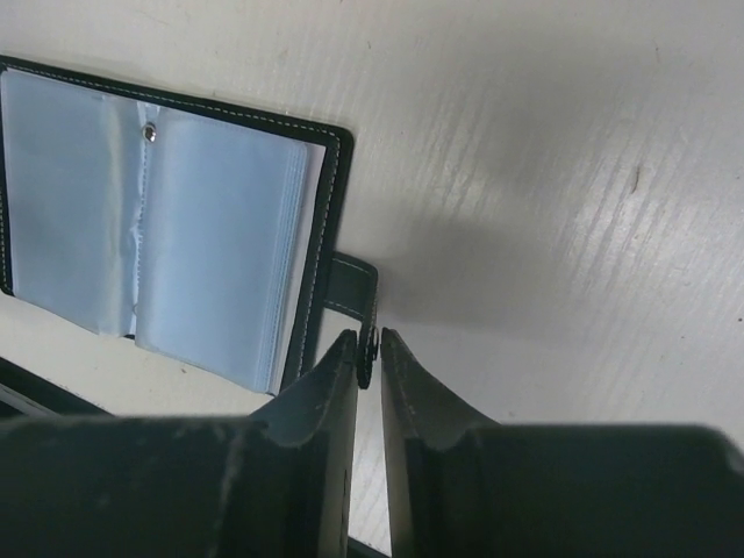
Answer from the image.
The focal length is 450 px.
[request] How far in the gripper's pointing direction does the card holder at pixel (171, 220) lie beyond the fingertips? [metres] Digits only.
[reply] 0.042
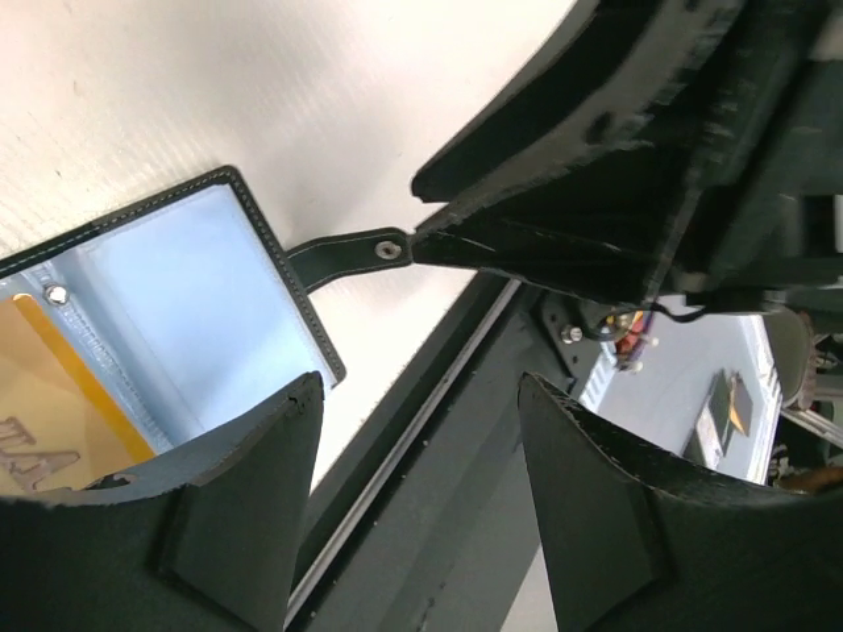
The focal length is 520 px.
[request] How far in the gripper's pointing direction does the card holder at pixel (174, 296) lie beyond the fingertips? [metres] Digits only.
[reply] 0.036
